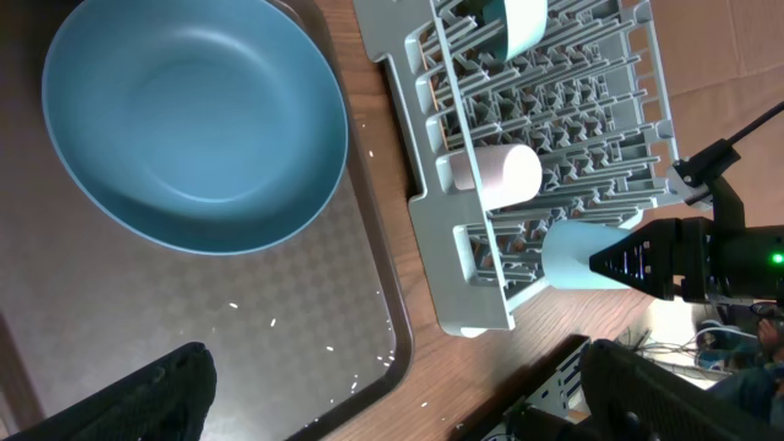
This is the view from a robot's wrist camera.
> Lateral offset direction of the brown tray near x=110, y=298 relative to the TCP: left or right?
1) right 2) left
2
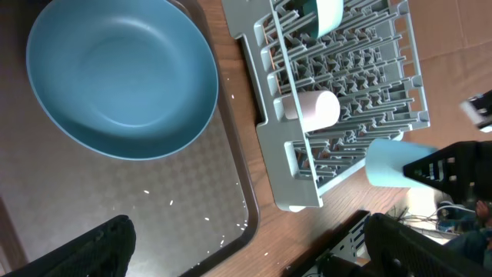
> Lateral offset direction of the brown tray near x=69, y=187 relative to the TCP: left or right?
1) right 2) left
2
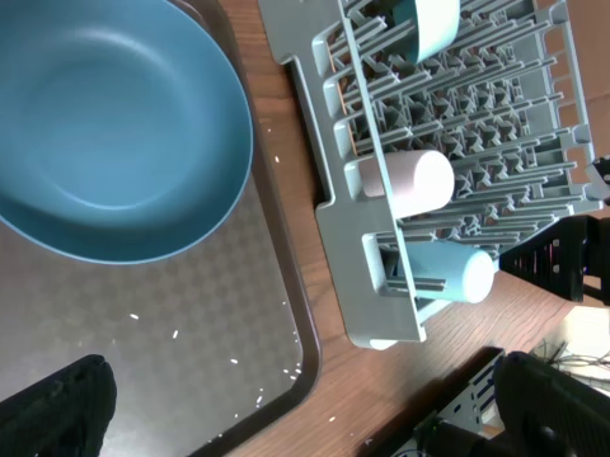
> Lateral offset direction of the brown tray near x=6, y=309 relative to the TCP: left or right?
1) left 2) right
1
